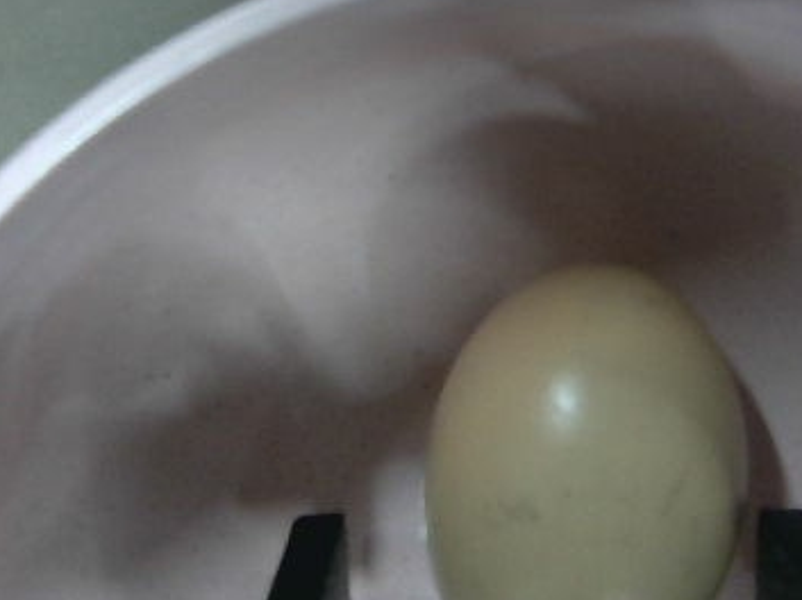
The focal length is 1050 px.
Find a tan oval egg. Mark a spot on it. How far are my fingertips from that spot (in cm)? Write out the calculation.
Where the fingertips would meet: at (549, 570), depth ~ 16.0 cm
Tan oval egg: at (585, 467), depth ~ 13.2 cm
Forward = object depth - fingertip depth = 13.2 - 16.0 = -2.8 cm
Right of the fingertips ~ 0.2 cm
Down from the fingertips ~ -2.3 cm
Straight-line distance = sqrt(forward**2 + right**2 + down**2) = sqrt((-2.8)**2 + 0.2**2 + (-2.3)**2) = 3.6 cm
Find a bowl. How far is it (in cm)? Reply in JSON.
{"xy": [180, 335], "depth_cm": 14.8}
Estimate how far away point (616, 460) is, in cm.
13.2
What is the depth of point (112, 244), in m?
0.129
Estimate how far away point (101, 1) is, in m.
0.159
